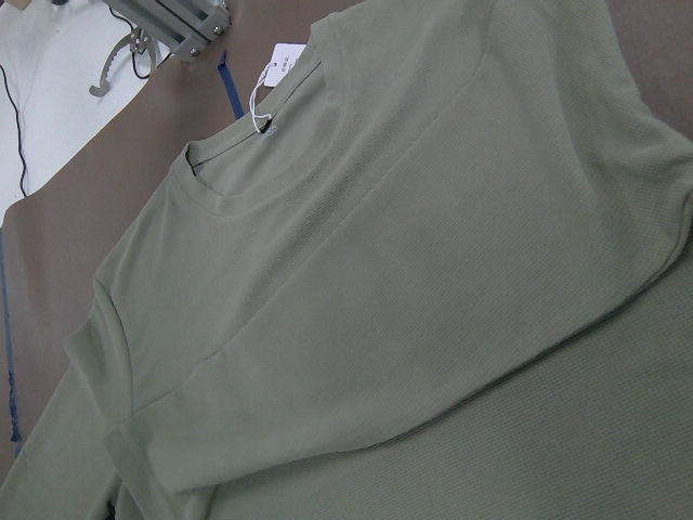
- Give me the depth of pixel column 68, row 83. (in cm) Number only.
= 84.9
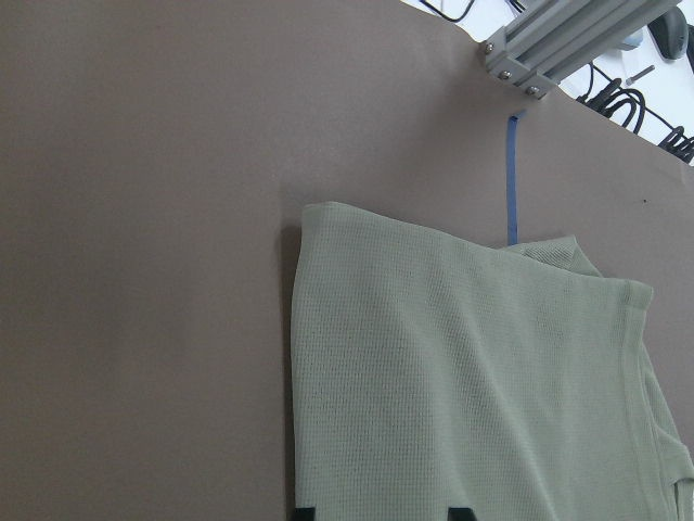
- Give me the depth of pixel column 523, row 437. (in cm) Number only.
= 33.7
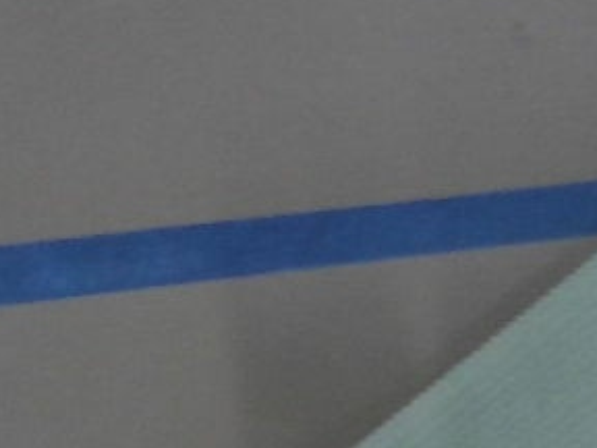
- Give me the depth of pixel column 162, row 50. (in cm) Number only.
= 16.6
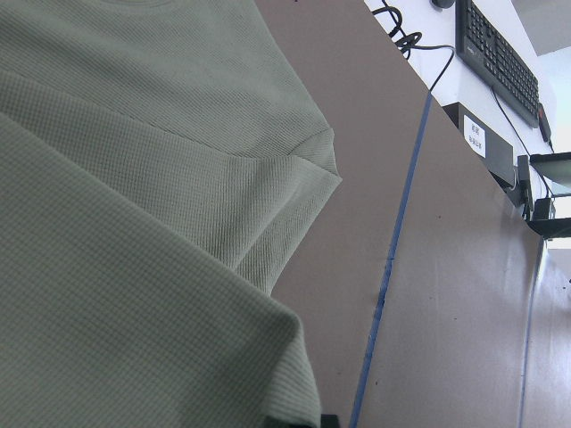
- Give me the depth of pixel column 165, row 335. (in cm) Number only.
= 16.5
